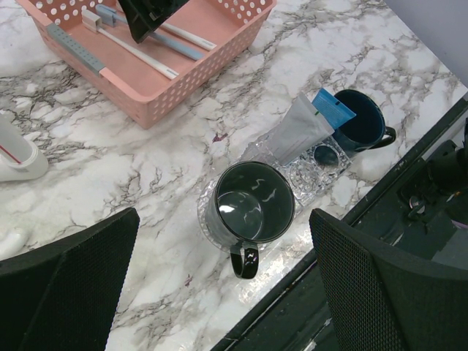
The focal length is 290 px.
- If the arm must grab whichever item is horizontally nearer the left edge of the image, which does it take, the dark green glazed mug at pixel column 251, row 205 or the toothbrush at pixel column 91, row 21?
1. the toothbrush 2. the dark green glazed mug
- 1
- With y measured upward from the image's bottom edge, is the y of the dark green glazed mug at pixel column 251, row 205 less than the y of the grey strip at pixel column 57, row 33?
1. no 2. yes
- 2
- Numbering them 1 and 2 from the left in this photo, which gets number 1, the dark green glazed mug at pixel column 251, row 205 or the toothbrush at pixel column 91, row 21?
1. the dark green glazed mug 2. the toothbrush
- 2
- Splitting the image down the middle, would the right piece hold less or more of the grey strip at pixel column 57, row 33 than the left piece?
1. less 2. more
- 1
